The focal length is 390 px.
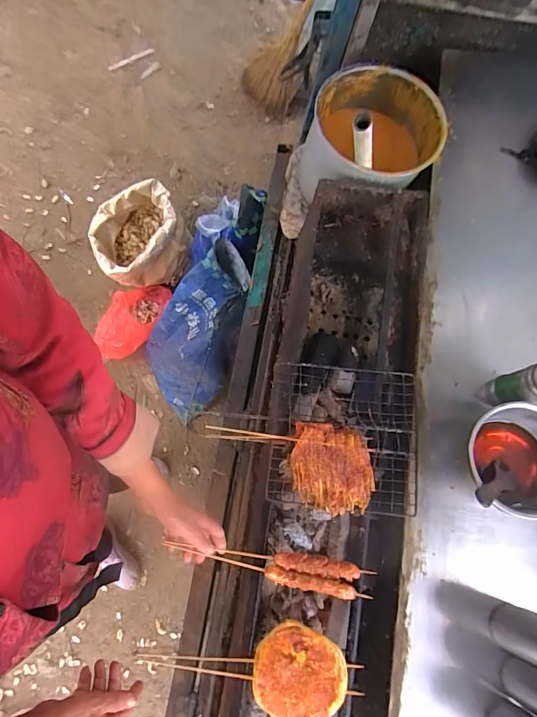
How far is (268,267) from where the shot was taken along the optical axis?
3.204 ft

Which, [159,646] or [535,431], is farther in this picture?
[159,646]

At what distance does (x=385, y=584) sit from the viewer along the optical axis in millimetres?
539

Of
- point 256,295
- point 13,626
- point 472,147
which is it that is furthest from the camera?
point 256,295

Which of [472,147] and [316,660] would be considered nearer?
[316,660]

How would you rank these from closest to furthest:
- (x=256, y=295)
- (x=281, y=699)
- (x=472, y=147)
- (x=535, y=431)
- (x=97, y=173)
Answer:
(x=281, y=699), (x=535, y=431), (x=472, y=147), (x=256, y=295), (x=97, y=173)

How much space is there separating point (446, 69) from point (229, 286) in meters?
0.586

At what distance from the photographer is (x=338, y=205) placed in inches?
30.95

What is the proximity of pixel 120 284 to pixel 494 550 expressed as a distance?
3.986ft

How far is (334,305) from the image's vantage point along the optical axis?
783 millimetres

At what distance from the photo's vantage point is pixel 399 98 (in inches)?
33.16

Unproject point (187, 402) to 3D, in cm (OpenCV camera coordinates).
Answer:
(-29.8, 16.2, 126.1)

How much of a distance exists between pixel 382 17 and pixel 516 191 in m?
0.394

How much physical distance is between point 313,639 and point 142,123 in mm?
1739

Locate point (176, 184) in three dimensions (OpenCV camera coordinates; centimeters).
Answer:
(-40.1, -64.3, 159.1)

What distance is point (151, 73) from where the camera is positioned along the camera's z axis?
1.582m

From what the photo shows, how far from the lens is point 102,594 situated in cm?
106.5

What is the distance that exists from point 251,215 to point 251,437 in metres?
0.682

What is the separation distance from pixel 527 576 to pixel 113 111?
1828mm

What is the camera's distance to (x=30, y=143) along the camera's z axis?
142.5cm

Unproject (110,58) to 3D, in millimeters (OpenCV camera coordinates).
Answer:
(-638, -1094, 1572)

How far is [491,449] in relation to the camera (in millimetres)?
642

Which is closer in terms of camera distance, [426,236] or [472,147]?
[426,236]
